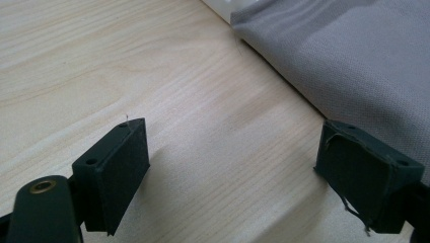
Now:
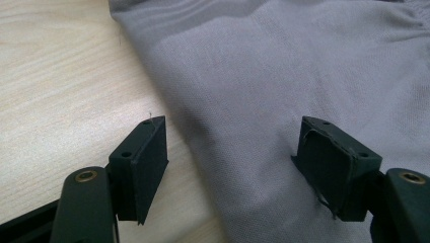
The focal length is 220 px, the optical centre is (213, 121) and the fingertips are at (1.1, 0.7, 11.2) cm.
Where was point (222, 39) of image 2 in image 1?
[367, 27]
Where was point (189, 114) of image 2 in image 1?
[367, 104]
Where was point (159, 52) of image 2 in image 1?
[310, 50]
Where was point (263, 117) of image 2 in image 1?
out of view
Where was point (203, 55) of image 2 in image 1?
[358, 43]
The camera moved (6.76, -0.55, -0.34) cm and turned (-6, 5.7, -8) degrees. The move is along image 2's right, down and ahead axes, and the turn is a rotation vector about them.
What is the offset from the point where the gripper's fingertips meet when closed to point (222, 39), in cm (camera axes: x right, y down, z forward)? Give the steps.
Match in image 1: (367, 27)
Lens distortion: small
Without the rotation = (367, 27) rotated by (6, -5.7, 8) degrees = (355, 27)
Shift in x = 355 - 222 = 133 px
Pixels from centre = 355 - 213 = 142 px
Depth = (focal length * move right - pixels from centre * move ahead) / shift = (220 * 6.76 - 142 * (-0.34)) / 133 = (1487.2 - (-48.28)) / 133 = 1535.48 / 133 = 11.5 cm
Right of the camera = (x - centre x) * depth / focal length = (222 - 213) * 11.5 / 220 = 0.5 cm
Down from the camera = (y - centre y) * depth / focal length = (39 - 121) * 11.5 / 220 = -4.3 cm
Offset = (right, down, depth) - fingertips = (0.5, -4.3, 11.5) - (1.1, 0.7, 11.2) = (-0.6, -5.0, 0.3) cm
Would closing now pinch that exact spot? no
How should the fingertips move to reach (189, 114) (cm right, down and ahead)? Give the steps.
Match in image 1: (367, 104)
Lens distortion: small
Without the rotation = (367, 104) rotated by (6, -5.7, 8) degrees = (340, 102)
Shift in x = 340 - 189 = 151 px
Pixels from centre = 340 - 213 = 127 px
Depth = (focal length * move right - pixels from centre * move ahead) / shift = (220 * 6.76 - 127 * (-0.34)) / 151 = (1487.2 - (-43.18)) / 151 = 1530.38 / 151 = 10.1 cm
Right of the camera = (x - centre x) * depth / focal length = (189 - 213) * 10.1 / 220 = -1.1 cm
Down from the camera = (y - centre y) * depth / focal length = (114 - 121) * 10.1 / 220 = -0.3 cm
Offset = (right, down, depth) - fingertips = (-1.1, -0.3, 10.1) - (1.1, 0.7, 11.2) = (-2.2, -1.0, -1.1) cm
Would closing now pinch that exact spot? maybe
